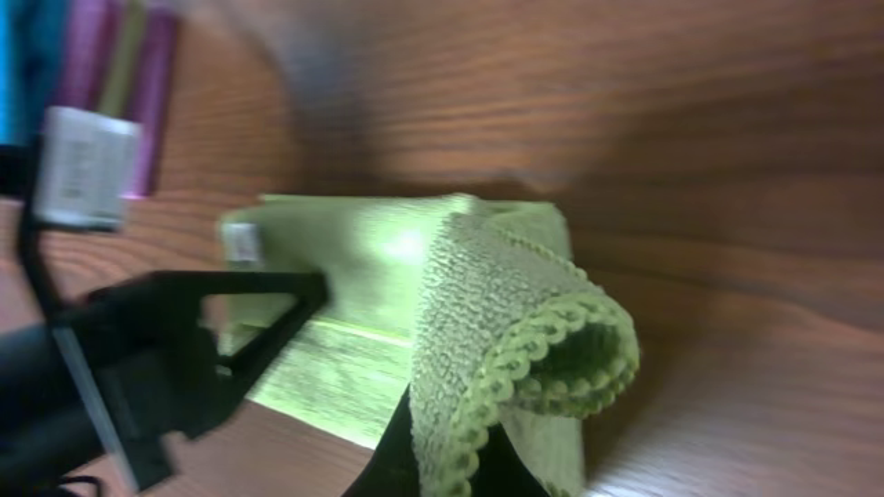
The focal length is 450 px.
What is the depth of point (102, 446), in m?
0.15
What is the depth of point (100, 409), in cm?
14.0
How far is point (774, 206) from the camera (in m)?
0.14
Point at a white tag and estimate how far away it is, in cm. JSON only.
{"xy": [90, 151], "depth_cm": 15.6}
